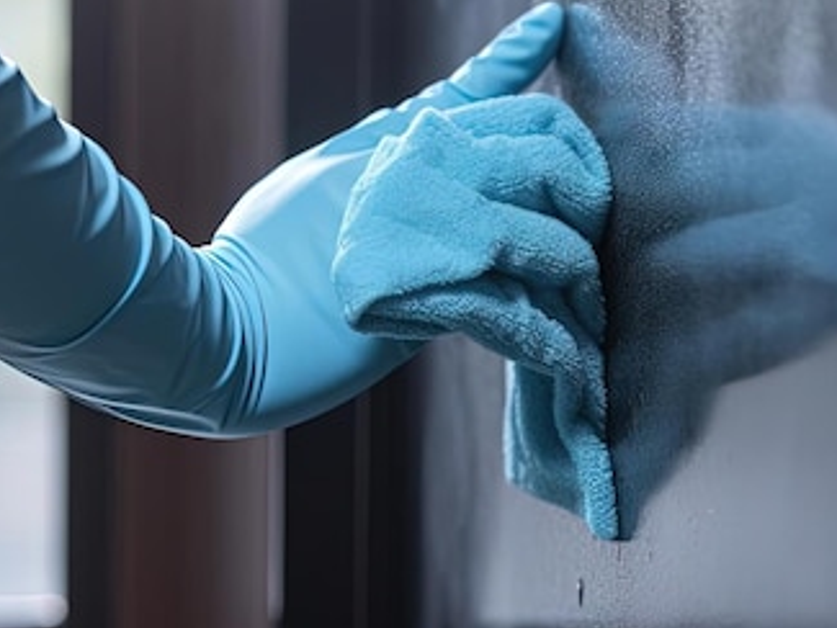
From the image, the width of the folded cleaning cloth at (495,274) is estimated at 106 millimeters.
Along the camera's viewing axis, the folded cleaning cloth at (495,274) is 1093 millimeters out.
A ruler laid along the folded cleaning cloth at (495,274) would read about 180 millimeters.
